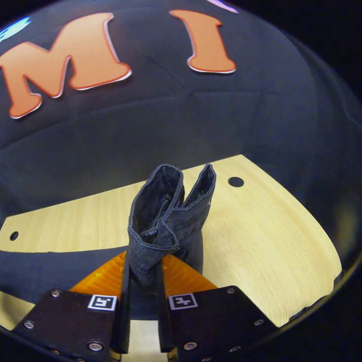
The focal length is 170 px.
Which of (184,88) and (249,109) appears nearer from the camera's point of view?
(184,88)

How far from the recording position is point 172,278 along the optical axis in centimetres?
9.2

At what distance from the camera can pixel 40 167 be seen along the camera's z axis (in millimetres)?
364

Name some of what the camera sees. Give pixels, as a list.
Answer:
- jeans [163,222]

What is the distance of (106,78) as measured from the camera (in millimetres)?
279

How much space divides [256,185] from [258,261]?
0.997 ft

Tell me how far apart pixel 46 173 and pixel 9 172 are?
16.8cm

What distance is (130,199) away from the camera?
1.614 feet

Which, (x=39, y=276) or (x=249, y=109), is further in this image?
(x=249, y=109)

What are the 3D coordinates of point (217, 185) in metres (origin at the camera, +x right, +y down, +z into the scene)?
(0.126, 0.015, 0.538)

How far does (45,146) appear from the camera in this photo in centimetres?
32.8

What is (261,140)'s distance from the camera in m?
0.65

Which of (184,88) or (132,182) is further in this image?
(132,182)

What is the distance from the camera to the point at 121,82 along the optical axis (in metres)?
0.30

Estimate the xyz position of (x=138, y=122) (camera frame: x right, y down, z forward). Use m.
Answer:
(-0.108, -0.182, 0.403)

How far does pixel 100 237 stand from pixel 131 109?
394 millimetres

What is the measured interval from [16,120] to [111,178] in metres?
0.38

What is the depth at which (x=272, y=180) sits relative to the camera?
55.1 centimetres
